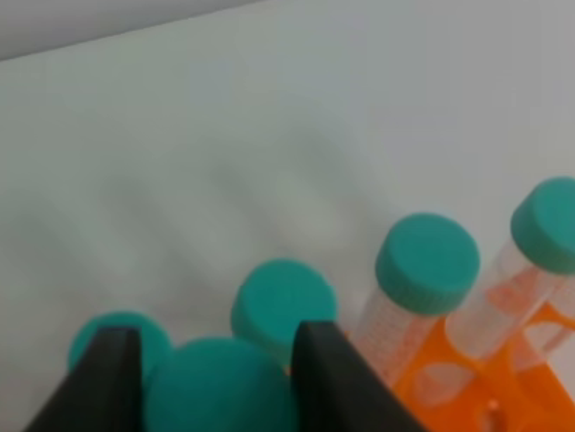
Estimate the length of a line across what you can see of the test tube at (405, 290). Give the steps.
Physical size ≈ 1.7 cm
Edge pixels: (375, 266), (439, 318)
Size in pixels = √((439 − 375)² + (318 − 266)²) = 82 px
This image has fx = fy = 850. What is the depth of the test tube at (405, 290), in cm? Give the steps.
Distance from the camera = focal length × physical size / size in pixels = 850 × 1.7 / 82 = 17.6 cm
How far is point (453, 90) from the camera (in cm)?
37.3
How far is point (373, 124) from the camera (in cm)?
35.7
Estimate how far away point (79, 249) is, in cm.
30.7
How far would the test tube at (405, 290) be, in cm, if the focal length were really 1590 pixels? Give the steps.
Distance from the camera = focal length × physical size / size in pixels = 1590 × 1.7 / 82 = 33.0 cm
